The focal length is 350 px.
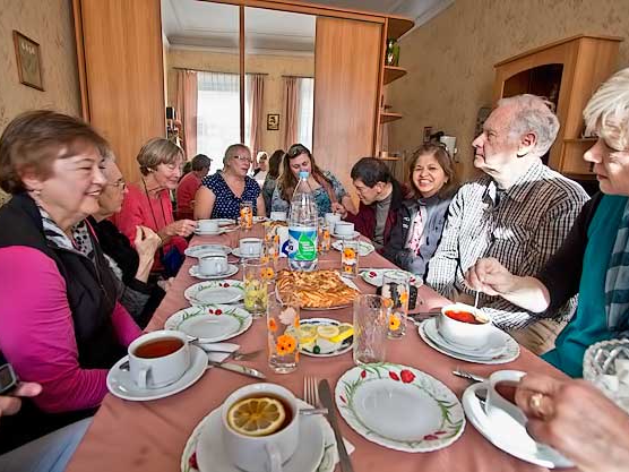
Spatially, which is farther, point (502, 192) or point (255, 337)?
point (502, 192)

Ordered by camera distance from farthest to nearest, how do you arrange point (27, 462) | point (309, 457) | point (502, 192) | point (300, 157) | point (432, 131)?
point (432, 131)
point (300, 157)
point (502, 192)
point (27, 462)
point (309, 457)

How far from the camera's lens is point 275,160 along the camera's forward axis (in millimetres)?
3555

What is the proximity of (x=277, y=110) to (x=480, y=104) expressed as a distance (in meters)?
3.12

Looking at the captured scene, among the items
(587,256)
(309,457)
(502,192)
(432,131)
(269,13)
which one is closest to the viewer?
(309,457)

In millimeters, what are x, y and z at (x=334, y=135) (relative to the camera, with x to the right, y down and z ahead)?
(207, -1074, 3760)

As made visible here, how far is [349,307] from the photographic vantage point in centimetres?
103

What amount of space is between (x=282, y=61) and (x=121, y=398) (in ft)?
18.3

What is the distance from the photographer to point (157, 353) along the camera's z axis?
679mm

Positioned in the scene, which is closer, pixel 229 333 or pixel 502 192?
pixel 229 333

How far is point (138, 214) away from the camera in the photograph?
6.68ft

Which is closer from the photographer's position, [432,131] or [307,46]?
[307,46]

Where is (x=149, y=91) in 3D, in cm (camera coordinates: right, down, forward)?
(-150, -132, 315)

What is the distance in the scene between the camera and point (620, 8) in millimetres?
2465

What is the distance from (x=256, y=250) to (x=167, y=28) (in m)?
3.95

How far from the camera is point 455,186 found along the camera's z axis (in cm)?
217

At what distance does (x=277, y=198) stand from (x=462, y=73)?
287 cm

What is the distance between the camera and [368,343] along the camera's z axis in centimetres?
79

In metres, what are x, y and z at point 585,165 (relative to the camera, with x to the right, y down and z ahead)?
(1.92, -0.50, 2.56)

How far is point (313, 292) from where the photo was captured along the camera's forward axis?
104 centimetres

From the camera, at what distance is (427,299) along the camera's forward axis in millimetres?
1127

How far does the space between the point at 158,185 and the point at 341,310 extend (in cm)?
168

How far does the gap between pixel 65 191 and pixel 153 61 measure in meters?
2.73
